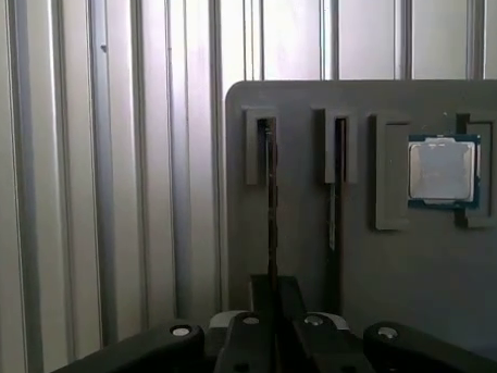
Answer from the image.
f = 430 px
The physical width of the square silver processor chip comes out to 1.3 in.
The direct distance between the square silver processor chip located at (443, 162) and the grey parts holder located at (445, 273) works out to 2.4 in.
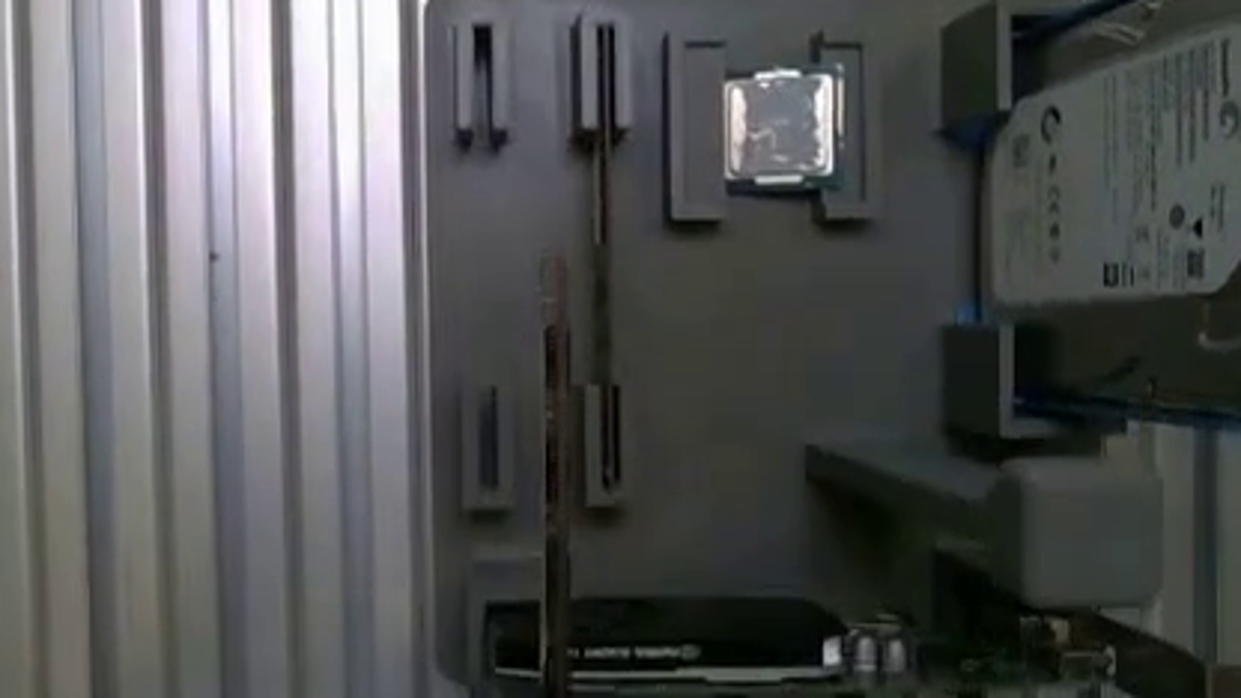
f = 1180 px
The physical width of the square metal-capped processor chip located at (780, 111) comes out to 1.3 in.
